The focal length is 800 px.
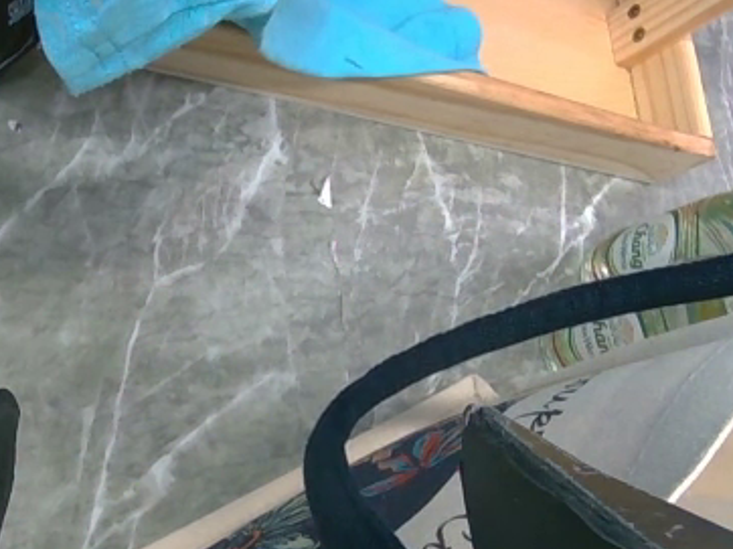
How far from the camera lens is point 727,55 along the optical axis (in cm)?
80.1

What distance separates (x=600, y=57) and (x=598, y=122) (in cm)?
13.4

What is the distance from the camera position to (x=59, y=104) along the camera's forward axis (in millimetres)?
383

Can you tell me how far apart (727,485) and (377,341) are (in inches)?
7.58

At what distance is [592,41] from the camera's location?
0.663m

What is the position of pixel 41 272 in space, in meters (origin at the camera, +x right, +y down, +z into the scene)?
(-0.151, -0.001, 0.355)

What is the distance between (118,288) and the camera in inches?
14.80

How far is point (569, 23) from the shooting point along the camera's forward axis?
2.142 ft

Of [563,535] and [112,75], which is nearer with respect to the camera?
[563,535]

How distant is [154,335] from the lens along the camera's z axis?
380 millimetres

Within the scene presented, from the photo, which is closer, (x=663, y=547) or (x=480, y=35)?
(x=663, y=547)

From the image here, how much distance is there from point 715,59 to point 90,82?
70.4 cm

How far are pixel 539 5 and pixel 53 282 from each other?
444 millimetres

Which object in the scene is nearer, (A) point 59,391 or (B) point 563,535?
(B) point 563,535

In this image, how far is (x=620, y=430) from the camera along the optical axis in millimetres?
206

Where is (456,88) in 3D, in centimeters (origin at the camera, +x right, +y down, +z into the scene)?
(5.1, -10.8, 48.1)

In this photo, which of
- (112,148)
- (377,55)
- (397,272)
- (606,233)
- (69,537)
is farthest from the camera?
(606,233)

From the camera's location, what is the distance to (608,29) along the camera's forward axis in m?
0.681

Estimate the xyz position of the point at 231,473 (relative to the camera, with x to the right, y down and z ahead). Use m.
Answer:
(-0.067, 0.099, 0.385)

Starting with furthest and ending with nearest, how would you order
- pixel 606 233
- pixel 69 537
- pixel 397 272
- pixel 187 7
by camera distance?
1. pixel 606 233
2. pixel 397 272
3. pixel 69 537
4. pixel 187 7

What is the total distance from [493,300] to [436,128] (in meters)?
0.117

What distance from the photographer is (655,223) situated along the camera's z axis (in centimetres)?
54.0

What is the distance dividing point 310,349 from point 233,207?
0.088 meters
